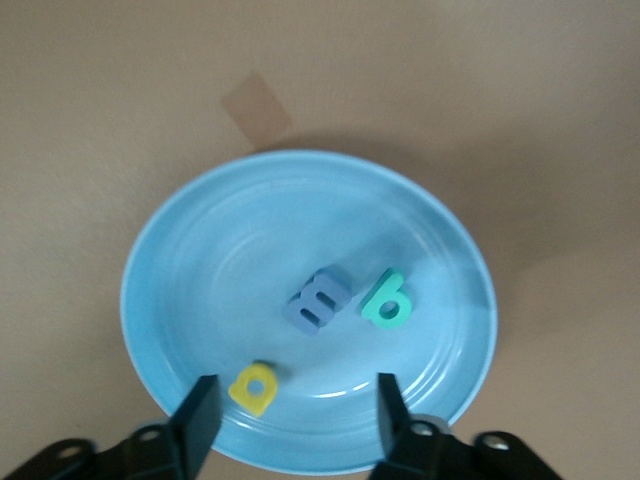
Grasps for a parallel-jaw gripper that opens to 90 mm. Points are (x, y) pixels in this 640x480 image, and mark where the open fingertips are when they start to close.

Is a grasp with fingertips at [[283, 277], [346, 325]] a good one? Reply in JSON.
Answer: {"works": true}

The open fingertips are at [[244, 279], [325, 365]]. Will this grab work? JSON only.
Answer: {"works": false, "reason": "slips"}

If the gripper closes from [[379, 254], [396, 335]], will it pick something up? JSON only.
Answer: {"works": true}

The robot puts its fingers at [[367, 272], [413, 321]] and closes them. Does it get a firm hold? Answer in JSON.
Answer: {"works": true}

